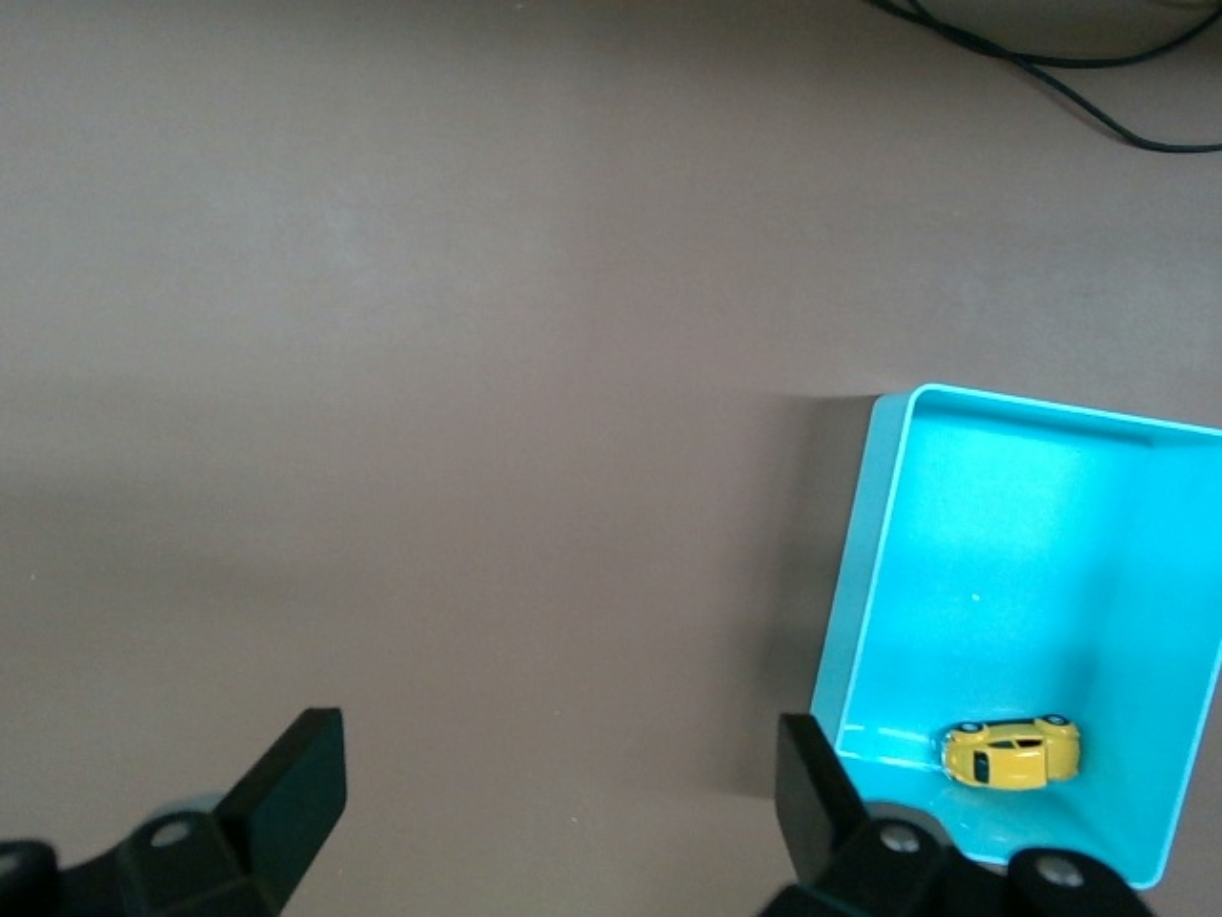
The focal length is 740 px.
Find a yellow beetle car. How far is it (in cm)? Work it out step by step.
Position in the image: (1011, 751)
Edge pixels: (942, 754), (1079, 754)
Size in the image = 1079 - 942 = 137 px
Physical size ~ 10.4 cm
Distance from the camera = focal length * physical size / size in the image = 740 * 10.4 / 137 = 56.2 cm
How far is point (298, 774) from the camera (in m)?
0.129
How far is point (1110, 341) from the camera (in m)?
0.563
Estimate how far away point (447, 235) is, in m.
0.569
